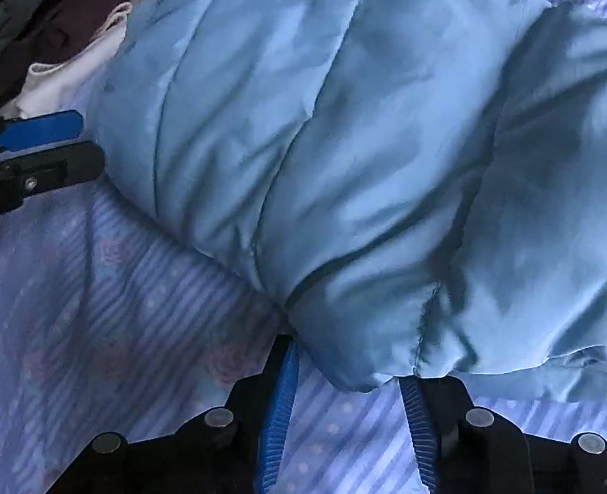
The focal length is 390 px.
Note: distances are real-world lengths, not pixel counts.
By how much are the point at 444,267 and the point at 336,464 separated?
81 mm

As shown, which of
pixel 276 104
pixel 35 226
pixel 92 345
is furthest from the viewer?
pixel 35 226

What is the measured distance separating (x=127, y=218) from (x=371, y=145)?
0.156 metres

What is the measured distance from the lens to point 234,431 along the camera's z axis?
0.073 metres

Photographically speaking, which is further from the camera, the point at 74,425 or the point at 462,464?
the point at 74,425

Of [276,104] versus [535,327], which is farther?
[276,104]

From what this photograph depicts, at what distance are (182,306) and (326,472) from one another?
0.094 meters

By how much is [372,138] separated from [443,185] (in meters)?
0.025

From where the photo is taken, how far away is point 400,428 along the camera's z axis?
0.120 metres

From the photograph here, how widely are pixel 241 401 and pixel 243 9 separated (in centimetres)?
15.0

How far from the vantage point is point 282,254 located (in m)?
0.116

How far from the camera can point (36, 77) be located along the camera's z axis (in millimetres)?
307

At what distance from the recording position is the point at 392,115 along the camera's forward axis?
0.109m

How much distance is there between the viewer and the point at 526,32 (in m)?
0.108

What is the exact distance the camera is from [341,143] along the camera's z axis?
0.367 feet

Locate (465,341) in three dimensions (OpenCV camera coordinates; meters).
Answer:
(0.037, 0.022, 0.081)

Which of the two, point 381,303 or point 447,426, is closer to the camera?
point 447,426

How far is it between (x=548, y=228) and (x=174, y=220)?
5.30 inches

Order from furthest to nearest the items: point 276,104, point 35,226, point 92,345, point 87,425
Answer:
point 35,226
point 92,345
point 87,425
point 276,104

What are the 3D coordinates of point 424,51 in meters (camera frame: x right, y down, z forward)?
(0.039, -0.066, 0.112)

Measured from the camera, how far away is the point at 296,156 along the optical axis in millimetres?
118

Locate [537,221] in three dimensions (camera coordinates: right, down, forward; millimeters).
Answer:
(52, -5, 74)

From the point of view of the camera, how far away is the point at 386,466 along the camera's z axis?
11.5 centimetres
